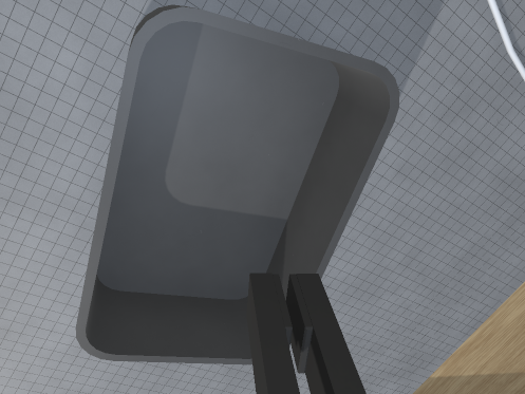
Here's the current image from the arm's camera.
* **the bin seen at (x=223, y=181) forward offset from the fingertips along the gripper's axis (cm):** 16
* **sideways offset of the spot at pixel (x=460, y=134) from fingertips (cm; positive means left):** -19
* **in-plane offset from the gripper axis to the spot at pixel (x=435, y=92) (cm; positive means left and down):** [-16, -2]
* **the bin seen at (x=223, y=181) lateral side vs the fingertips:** left
